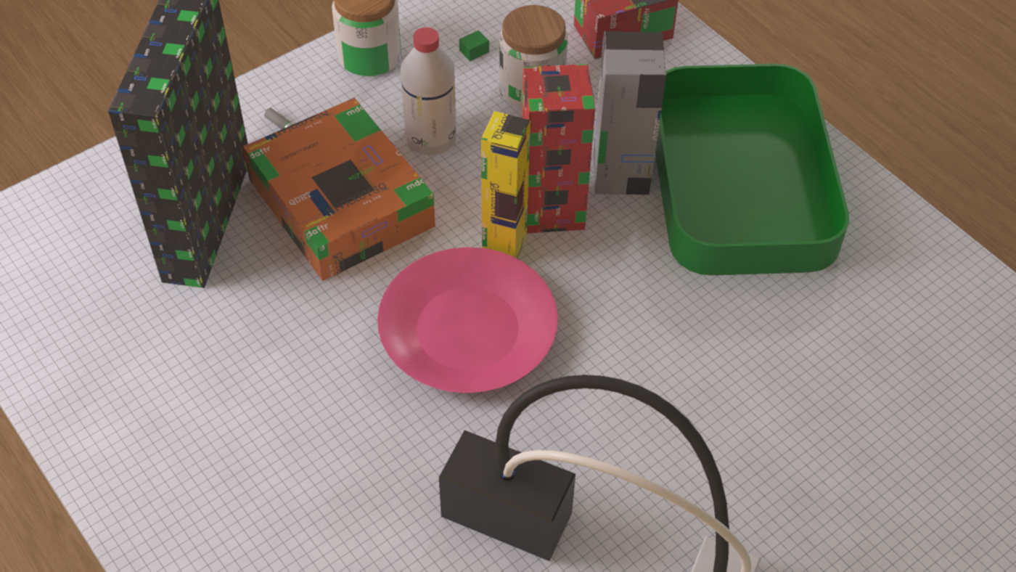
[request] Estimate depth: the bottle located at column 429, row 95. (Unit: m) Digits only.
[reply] 1.62
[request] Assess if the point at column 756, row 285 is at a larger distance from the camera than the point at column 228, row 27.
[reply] No
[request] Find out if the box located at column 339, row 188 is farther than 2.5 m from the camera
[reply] No
